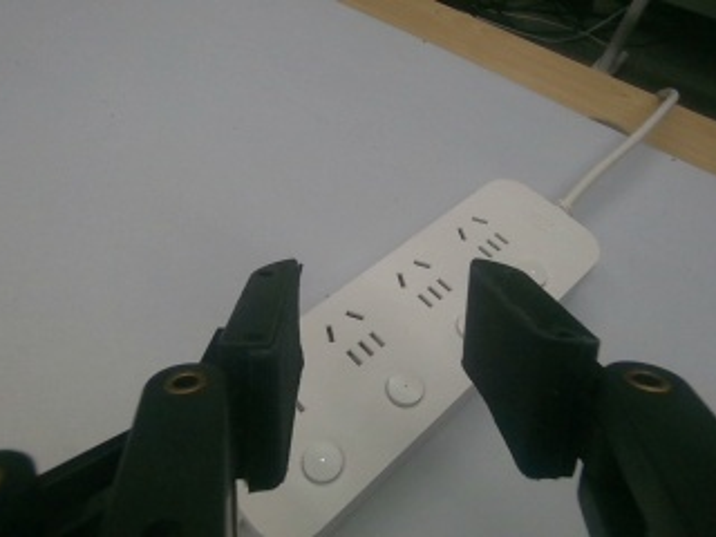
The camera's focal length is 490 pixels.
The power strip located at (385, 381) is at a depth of 19.1 centimetres.
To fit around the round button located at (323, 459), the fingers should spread 1.4 centimetres.
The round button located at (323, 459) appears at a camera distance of 17.2 centimetres.
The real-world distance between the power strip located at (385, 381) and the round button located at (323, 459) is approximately 3.9 centimetres.
